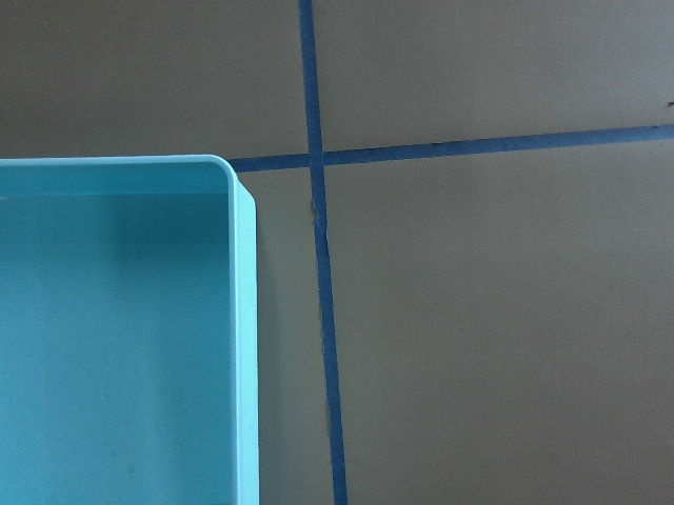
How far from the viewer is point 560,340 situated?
1.190ft

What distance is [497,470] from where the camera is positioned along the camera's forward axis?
365mm

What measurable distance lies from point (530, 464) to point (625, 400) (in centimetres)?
8.5

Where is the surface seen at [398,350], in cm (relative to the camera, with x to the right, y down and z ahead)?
(4.5, 7.5, 36.6)

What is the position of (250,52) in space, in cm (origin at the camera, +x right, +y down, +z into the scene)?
(-6.6, -14.9, 36.4)

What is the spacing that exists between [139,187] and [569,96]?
0.318 metres

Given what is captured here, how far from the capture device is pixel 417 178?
1.190ft

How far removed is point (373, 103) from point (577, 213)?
17.2 centimetres

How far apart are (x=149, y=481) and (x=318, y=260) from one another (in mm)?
211

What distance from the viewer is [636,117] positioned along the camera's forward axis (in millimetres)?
358

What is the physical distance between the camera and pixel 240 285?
285 mm

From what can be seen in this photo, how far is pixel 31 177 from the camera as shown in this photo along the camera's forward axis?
0.997ft

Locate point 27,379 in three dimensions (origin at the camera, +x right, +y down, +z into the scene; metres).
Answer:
(-0.236, 0.098, 0.369)

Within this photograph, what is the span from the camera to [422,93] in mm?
361

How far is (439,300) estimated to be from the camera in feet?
1.195

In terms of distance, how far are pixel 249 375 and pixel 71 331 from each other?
0.488 feet

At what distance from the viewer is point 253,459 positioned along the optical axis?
336 millimetres

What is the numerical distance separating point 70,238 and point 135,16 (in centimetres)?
17.4
